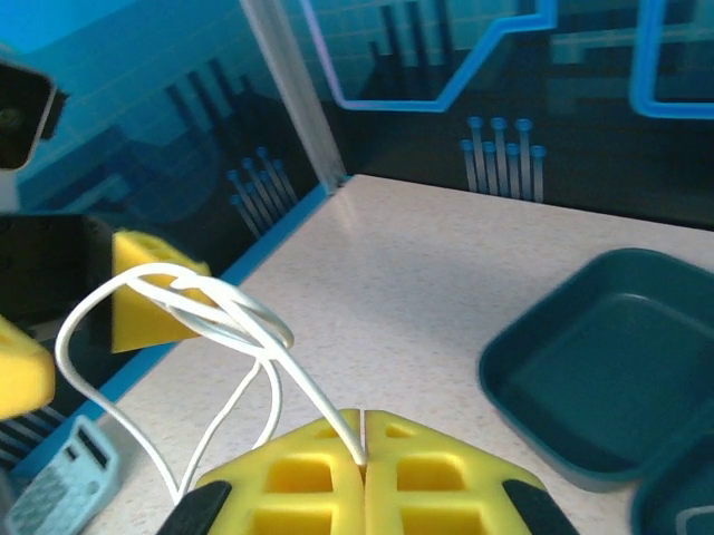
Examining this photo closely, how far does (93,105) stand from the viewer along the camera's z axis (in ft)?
1.90

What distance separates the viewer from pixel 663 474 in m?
0.32

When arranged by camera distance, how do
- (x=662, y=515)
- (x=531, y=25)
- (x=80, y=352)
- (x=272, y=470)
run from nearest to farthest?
(x=272, y=470) → (x=662, y=515) → (x=531, y=25) → (x=80, y=352)

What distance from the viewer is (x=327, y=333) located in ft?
1.98

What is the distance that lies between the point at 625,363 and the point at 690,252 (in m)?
0.18

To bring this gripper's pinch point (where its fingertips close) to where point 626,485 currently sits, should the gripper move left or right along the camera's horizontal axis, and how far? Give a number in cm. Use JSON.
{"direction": "right", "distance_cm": 20.5}

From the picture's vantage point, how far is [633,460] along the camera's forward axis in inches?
14.86

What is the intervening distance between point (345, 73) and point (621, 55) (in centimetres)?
41.6

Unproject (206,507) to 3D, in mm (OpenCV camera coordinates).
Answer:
(-20, 31, 57)

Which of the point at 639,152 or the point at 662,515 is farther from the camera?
the point at 639,152

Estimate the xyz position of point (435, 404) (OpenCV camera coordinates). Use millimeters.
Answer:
(84, 145, 478)

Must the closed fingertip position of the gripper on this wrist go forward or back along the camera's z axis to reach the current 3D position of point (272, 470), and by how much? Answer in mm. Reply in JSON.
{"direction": "back", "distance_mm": 24}

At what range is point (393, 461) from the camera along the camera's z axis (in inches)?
2.71

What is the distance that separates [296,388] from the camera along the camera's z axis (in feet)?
1.81

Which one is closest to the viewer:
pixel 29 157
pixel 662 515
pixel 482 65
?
pixel 29 157

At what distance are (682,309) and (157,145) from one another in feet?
2.33

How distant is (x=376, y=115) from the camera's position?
29.56 inches

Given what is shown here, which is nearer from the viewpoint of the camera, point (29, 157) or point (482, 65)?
point (29, 157)

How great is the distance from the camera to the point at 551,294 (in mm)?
451

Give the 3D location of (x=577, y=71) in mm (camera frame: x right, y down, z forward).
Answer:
(256, -234, 506)

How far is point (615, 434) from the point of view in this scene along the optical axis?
15.65 inches

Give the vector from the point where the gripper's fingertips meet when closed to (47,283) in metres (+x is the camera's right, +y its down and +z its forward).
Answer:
(-0.138, -0.029, 0.097)

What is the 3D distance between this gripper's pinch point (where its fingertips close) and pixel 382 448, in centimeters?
2.1

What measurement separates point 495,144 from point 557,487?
1.502 ft

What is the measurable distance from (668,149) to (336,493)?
1.952ft

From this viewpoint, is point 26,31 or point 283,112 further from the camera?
point 283,112

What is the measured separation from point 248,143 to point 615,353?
0.64 m
